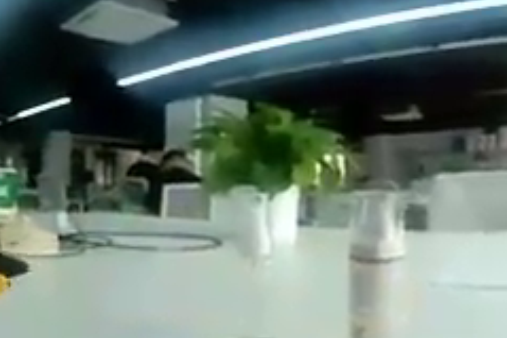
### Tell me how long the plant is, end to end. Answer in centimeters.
around 33.2 centimetres

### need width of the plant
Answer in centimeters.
around 18.7 centimetres

